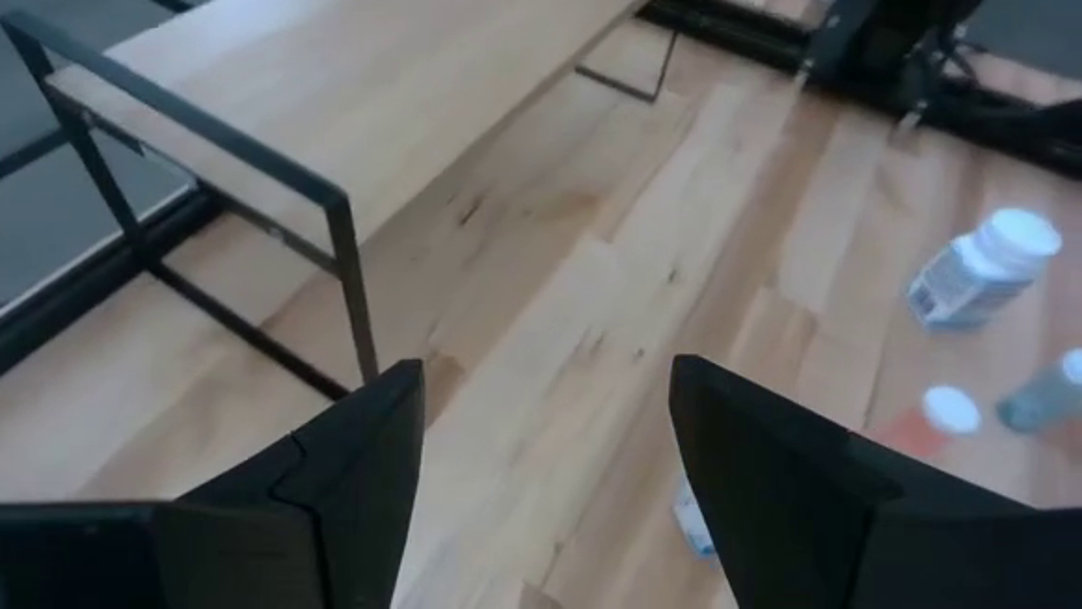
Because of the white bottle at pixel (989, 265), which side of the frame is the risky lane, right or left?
right
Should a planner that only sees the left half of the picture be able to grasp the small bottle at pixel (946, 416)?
no
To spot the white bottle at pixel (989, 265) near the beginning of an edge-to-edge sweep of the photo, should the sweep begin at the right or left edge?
right
